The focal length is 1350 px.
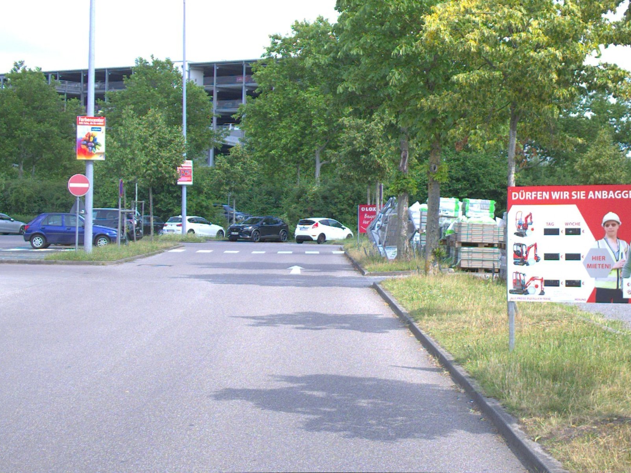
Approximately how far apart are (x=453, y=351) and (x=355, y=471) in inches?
237

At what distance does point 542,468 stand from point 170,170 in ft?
152

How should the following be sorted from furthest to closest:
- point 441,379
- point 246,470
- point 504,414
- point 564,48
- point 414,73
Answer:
point 414,73 → point 564,48 → point 441,379 → point 504,414 → point 246,470

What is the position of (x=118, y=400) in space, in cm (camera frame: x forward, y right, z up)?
(1079, -157, -130)

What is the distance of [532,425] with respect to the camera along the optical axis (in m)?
9.06

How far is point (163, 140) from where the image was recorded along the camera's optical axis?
5401 centimetres

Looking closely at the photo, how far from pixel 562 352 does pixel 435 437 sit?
2834mm

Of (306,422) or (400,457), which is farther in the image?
(306,422)

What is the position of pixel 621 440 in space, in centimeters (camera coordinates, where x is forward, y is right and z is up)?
(803, 182, -121)

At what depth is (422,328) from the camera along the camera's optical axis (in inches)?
676

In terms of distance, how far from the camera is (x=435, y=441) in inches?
356

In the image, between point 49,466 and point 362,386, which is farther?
point 362,386

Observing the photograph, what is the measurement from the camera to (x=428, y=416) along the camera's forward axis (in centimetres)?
1010

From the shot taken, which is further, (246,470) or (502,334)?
(502,334)

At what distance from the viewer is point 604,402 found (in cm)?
970

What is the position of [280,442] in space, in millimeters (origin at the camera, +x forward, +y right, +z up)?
(8892, -232, -1346)

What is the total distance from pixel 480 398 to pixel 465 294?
10654 millimetres

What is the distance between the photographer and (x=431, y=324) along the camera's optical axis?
56.1 feet

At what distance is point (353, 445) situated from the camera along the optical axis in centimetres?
877

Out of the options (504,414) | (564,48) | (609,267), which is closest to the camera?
(504,414)

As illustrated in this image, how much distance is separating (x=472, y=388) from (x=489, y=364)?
0.58 metres

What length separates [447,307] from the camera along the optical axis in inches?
742

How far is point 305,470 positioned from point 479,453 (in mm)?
1328
